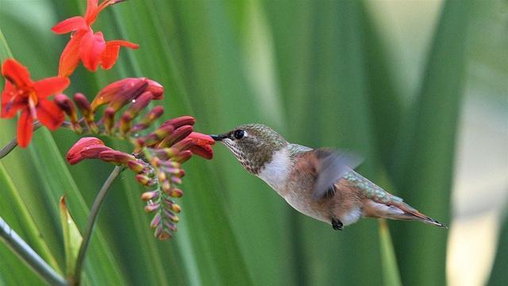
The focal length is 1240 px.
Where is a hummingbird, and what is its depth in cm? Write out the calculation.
Pixel: (315, 179)
Opposite edges: (212, 136), (445, 226)
Apparent size = √((445 - 212)² + (226 - 136)²) = 250 px
Real size ≈ 8.5 cm
Distance from the camera = focal length · real size / apparent size = 1240 · 8.5 / 250 = 42.2 cm
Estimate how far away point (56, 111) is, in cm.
30.8
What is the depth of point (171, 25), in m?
0.55
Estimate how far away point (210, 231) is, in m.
0.44
